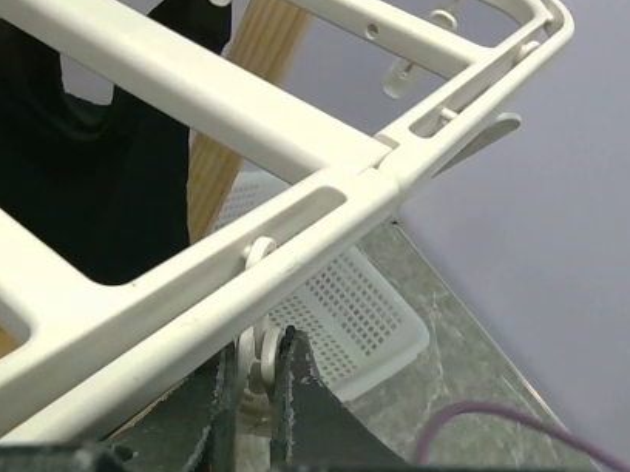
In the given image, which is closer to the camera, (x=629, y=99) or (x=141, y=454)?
(x=141, y=454)

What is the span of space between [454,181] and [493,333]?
11.51 inches

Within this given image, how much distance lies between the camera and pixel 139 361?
0.101 metres

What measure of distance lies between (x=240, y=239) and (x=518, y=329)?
1040 millimetres

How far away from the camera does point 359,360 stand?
835mm

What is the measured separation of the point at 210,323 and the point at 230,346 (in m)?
0.016

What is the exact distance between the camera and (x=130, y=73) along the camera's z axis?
17.8cm

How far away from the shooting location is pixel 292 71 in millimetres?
792

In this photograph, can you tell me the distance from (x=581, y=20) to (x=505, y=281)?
44.1 centimetres

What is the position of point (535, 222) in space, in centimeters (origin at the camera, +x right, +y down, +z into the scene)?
(37.5, -2.1, 104.8)

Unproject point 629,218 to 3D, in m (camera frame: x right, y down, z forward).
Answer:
(0.480, -0.026, 0.941)

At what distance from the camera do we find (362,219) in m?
0.139

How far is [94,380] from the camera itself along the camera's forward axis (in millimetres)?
97

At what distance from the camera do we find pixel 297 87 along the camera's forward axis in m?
0.818

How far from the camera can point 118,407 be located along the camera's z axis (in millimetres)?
97

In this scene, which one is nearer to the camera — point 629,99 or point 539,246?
point 629,99

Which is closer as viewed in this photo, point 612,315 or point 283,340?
point 283,340
